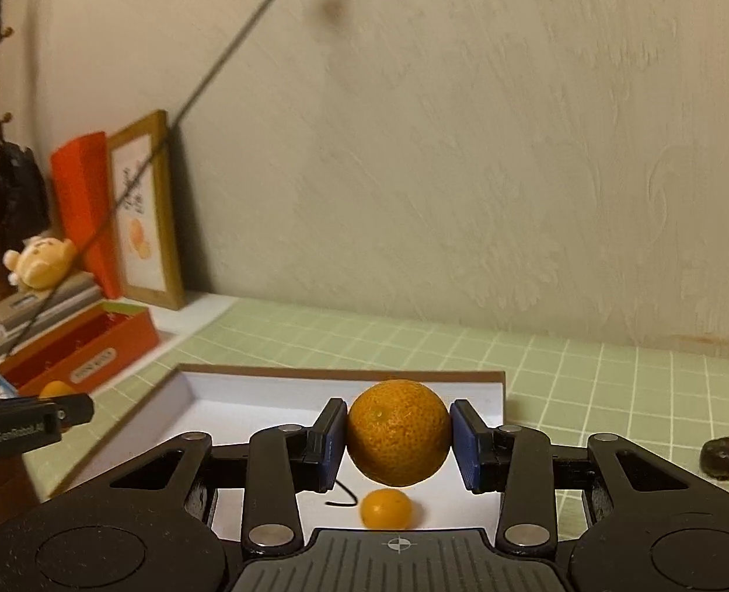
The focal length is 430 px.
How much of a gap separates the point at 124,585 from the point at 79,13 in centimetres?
121.3

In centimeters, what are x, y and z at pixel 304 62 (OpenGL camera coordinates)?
(-7.8, 28.7, -48.3)

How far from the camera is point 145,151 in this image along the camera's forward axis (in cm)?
65.7

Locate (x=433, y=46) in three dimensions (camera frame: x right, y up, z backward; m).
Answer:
(0.067, 0.257, -0.396)

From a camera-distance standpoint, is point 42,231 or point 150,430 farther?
point 42,231

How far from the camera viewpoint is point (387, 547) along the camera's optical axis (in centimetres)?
5.5

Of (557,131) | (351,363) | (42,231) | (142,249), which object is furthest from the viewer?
(42,231)

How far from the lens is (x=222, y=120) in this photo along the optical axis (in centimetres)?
59.5

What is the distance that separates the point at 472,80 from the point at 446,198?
13.0 centimetres

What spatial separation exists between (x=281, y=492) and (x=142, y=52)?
0.85 metres

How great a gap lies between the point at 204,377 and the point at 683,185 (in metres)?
0.50

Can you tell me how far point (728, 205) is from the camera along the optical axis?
0.29m

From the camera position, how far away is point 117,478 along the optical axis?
70mm

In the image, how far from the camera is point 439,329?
477 millimetres

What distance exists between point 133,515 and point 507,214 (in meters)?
0.43

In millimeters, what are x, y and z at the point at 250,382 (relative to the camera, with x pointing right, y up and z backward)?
(-108, -81, -398)

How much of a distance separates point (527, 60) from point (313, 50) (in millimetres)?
256

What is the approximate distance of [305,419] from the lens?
1.240 ft

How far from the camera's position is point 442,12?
1.227ft

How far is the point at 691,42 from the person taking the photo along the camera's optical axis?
0.839 feet

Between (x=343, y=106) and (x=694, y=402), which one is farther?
(x=343, y=106)

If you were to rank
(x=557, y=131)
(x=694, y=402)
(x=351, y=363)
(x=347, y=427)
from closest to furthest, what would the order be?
(x=347, y=427) → (x=694, y=402) → (x=557, y=131) → (x=351, y=363)

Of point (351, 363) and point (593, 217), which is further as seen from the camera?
point (351, 363)
